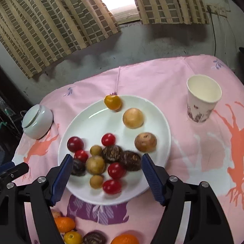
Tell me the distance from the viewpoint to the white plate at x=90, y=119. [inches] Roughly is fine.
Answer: 13 inches
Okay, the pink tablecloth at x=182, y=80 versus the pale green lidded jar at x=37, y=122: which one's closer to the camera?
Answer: the pink tablecloth
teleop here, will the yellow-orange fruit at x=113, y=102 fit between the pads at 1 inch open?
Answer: no
